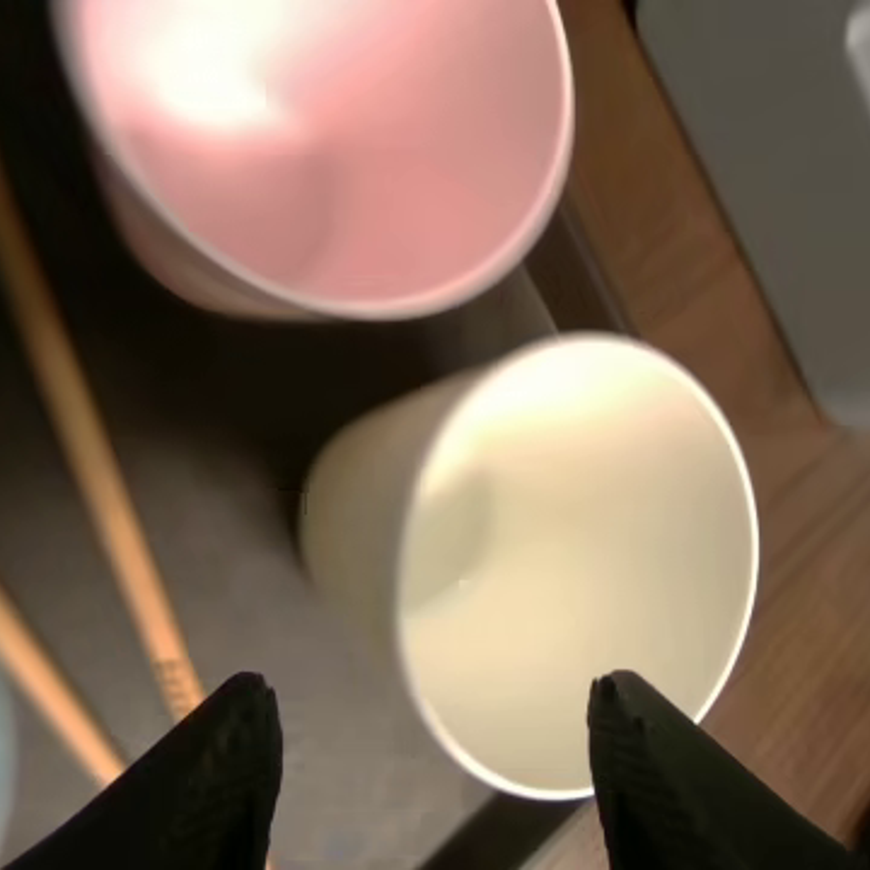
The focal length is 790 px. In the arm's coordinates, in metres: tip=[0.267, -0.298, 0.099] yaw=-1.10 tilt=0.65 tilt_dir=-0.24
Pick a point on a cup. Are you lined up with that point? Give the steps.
Cup: pixel (530, 528)
Where the gripper would land, going straight down: (228, 583)
Error right in the image ≈ 0.073 m
Error up in the image ≈ 0.012 m
Image right, in the arm's axes = (cos(yaw), sin(yaw)) = (cos(-1.10), sin(-1.10)) = (0.454, -0.891)
Image up, in the arm's axes = (-sin(yaw), cos(yaw)) = (0.891, 0.454)
Move = error right * image right + error up * image up = 0.073 * (0.454, -0.891) + 0.012 * (0.891, 0.454) = (0.044, -0.060) m
Target = tip + move = (0.267, -0.298) + (0.044, -0.060) = (0.311, -0.358) m
Length of the move = sqrt(0.044^2 + (-0.060)^2) = 0.074 m
Lined up (within 0.02 m)? 0.074 >= 0.02, so no
